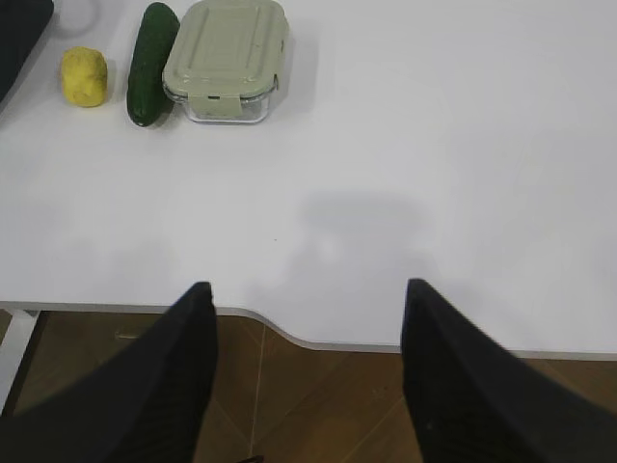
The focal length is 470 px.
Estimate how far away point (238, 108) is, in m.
0.431
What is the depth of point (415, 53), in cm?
51.0
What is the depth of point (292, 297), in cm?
35.9
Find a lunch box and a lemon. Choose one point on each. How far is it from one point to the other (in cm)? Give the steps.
Lunch box: at (228, 58), depth ≈ 43.2 cm
Lemon: at (83, 76), depth ≈ 45.6 cm
Difference across the image ≈ 14.3 cm
Depth difference = 45.6 - 43.2 = 2.4 cm
Total distance = sqrt(difference across the image^2 + depth difference^2) = sqrt(14.3^2 + 2.4^2) = 14.5 cm
